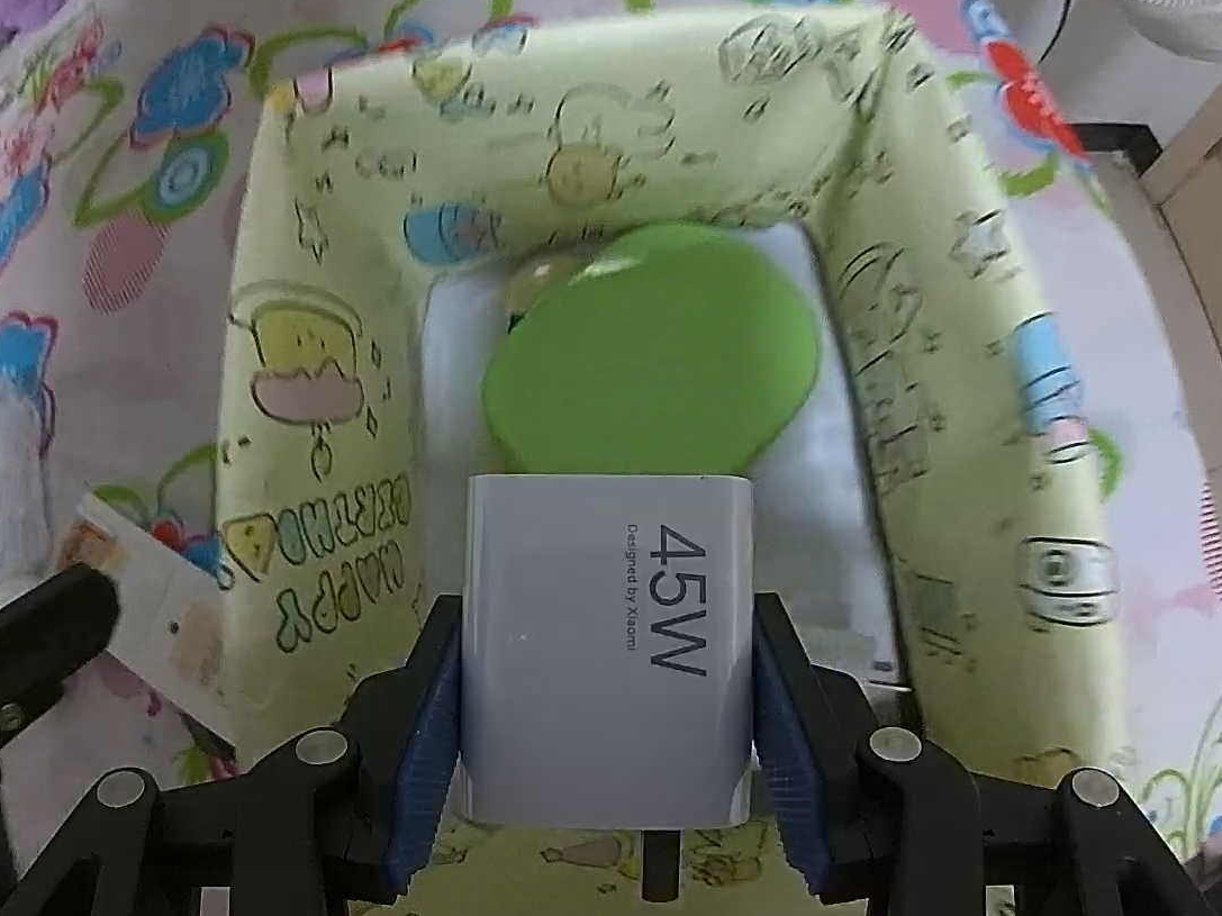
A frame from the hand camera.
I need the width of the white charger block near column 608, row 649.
That'd be about 4.2 centimeters.
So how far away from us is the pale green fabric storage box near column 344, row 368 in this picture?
It's roughly 15.3 centimeters from the lens.
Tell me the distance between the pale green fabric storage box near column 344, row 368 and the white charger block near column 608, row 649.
9.6 centimeters
